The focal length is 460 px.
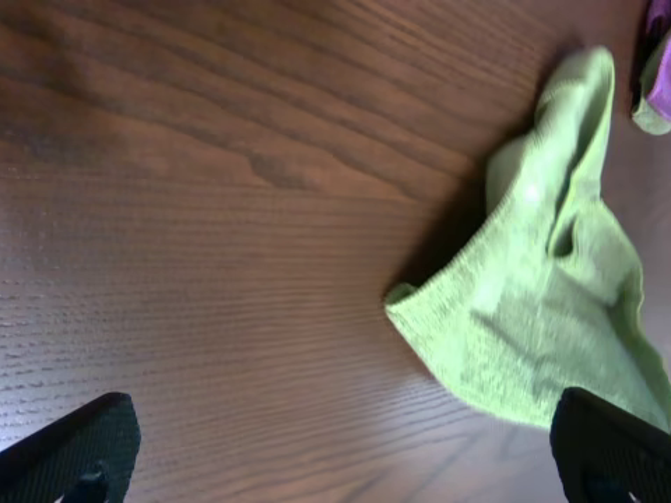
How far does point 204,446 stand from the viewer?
212mm

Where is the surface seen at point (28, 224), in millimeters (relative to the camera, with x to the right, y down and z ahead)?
(-102, -9, 150)

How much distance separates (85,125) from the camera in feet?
0.51

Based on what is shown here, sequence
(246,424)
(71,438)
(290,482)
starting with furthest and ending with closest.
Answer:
1. (290,482)
2. (246,424)
3. (71,438)

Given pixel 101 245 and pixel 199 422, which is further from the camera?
pixel 199 422

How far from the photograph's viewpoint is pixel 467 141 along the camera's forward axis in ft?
0.91

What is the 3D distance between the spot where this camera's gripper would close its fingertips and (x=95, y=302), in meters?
0.12

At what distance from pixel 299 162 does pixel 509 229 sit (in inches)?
6.18

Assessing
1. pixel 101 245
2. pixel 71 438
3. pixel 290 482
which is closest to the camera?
pixel 71 438

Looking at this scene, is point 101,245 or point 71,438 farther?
point 101,245

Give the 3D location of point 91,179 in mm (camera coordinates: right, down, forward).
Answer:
(-85, -25, 158)

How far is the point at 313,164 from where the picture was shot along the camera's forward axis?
0.21 meters

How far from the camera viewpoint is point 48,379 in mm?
164

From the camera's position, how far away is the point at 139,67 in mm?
160

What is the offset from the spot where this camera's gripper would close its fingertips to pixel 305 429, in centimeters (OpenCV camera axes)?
(-1.6, 6.4, 15.3)

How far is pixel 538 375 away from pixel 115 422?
1.044 feet

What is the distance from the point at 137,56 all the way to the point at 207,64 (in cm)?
2.6

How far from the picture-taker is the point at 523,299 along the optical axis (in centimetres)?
33.9

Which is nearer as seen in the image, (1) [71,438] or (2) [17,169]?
(1) [71,438]

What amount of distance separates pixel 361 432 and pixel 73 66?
0.24 metres

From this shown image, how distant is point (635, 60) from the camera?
15.39 inches

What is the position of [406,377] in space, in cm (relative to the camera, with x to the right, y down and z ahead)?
(4.6, 8.1, 29.2)

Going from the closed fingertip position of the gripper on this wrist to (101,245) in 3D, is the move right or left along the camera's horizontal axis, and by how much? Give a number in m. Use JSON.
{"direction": "left", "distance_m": 0.085}

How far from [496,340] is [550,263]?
8.2 centimetres

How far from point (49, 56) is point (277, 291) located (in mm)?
126

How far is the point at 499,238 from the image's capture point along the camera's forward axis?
286 millimetres

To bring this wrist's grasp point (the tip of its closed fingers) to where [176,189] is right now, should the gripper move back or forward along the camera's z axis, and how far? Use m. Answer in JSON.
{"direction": "forward", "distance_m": 0.082}
